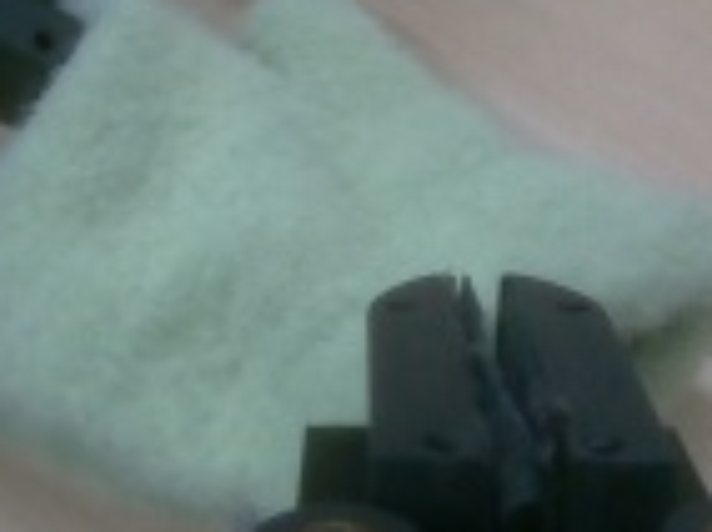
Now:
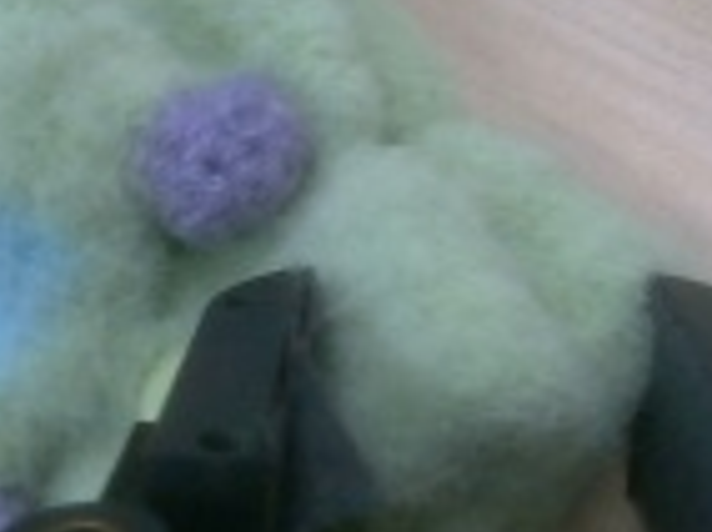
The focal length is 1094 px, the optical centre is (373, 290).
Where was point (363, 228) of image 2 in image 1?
moved
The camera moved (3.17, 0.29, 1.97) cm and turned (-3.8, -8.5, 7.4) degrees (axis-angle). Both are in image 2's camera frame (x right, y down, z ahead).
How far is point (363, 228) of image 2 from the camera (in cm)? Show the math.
Same point in image 1: it moved, so can't triangulate
Depth ≈ 8.8 cm
